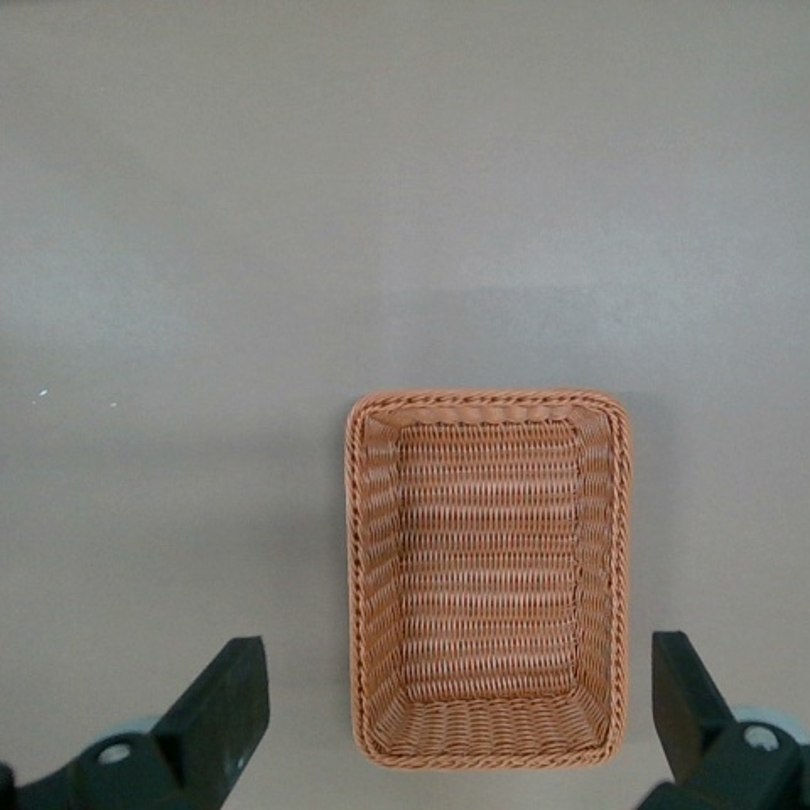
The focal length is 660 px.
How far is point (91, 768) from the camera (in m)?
0.099
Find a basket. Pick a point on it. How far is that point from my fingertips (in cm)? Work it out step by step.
Where the fingertips would meet: pixel (460, 645), depth ~ 16.4 cm
Basket: pixel (490, 496), depth ~ 62.0 cm
Forward = object depth - fingertip depth = 62.0 - 16.4 = 45.6 cm
Right of the fingertips ~ -0.2 cm
Down from the fingertips ~ 2.5 cm
Distance = sqrt(forward**2 + right**2 + down**2) = sqrt(45.6**2 + (-0.2)**2 + 2.5**2) = 45.7 cm
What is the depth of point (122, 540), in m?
0.621
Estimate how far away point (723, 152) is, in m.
0.596
